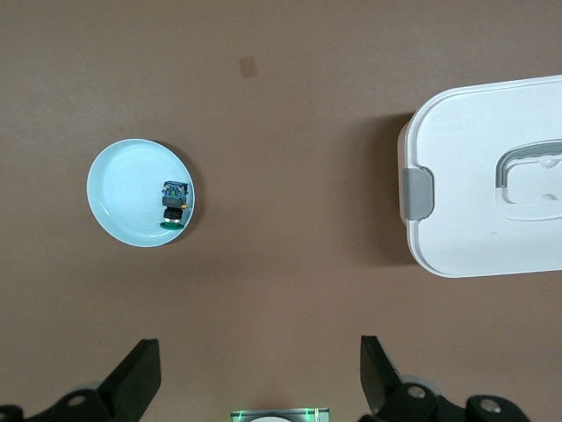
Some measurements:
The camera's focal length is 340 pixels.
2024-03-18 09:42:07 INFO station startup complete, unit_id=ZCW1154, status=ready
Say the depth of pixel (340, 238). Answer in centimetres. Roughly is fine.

59cm.

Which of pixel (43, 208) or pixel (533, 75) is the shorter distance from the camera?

Pixel (533, 75).

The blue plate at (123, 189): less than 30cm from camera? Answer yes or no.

No.

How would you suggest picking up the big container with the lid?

Check that the lid is latched, then lift it steadily and keep it level.

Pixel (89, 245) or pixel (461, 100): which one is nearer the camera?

Pixel (461, 100).

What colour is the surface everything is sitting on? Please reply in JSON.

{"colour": "brown"}

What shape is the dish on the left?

The dish is round.

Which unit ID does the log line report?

ZCW1154

